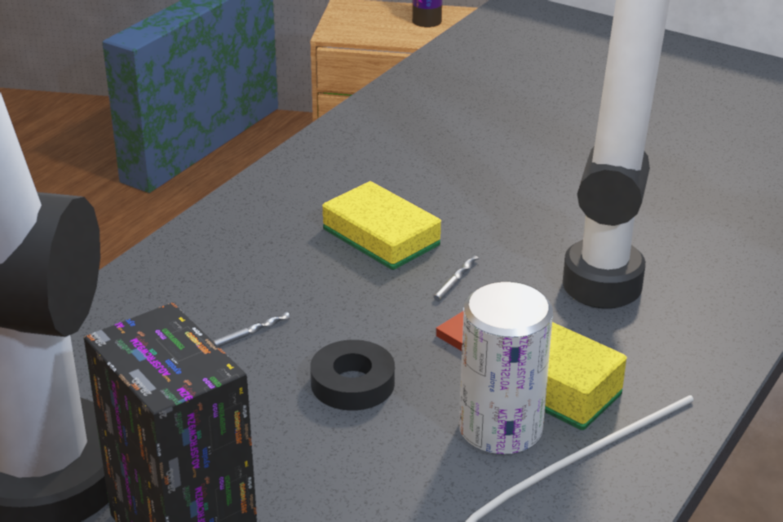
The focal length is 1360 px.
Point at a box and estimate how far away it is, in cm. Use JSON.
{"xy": [171, 422], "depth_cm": 85.0}
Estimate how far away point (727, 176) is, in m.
1.404
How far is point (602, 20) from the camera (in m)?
1.725
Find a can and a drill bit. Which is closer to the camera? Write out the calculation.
Can: pixel (504, 367), depth: about 99.7 cm
Drill bit: pixel (249, 330), depth: about 117.3 cm
Comparison: 99.7 < 117.3
Closer to the camera: can
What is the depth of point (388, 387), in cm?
110.1
